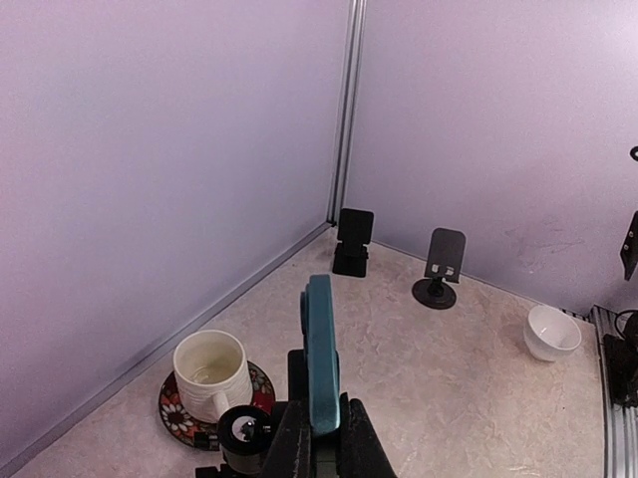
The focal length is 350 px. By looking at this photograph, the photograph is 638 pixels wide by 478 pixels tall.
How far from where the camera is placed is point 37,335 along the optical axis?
32.2 cm

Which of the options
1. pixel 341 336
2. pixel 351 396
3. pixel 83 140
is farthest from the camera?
pixel 341 336

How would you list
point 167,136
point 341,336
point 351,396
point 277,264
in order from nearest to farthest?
point 167,136 → point 351,396 → point 341,336 → point 277,264

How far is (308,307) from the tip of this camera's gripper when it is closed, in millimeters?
33

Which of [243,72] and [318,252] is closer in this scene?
[243,72]

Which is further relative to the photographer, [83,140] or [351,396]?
[351,396]

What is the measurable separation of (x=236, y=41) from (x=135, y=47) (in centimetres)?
17.6

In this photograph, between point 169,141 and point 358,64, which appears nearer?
point 169,141

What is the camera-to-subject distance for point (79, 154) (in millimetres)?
322

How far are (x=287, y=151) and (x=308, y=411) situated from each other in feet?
2.108

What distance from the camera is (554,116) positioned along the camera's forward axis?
0.591 meters

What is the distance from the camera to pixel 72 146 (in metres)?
0.311

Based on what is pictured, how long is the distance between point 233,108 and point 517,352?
0.648m

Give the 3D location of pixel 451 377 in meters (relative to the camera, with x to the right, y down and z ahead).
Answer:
(0.209, 0.221, 0.507)

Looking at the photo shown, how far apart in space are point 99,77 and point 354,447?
1.358 feet

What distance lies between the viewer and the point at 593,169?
1.915ft

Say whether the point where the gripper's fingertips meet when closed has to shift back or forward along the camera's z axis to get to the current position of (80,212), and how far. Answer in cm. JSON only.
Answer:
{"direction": "forward", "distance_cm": 25.1}

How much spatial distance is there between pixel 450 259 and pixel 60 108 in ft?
2.163

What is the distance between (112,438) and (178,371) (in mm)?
155

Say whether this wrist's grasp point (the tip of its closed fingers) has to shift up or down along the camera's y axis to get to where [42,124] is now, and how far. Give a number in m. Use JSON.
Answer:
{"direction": "up", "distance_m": 0.169}

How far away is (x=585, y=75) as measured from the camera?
517mm

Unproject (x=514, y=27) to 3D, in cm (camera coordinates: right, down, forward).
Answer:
(40.1, -43.7, 55.6)

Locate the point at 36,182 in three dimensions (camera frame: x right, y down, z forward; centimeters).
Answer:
(-29.9, -6.0, 28.4)

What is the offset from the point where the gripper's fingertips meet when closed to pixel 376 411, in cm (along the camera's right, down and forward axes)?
(7.8, 19.1, 35.7)

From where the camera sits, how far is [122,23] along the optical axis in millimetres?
302

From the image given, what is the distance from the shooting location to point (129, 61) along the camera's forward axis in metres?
0.333

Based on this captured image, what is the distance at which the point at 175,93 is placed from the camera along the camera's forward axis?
41.0 centimetres
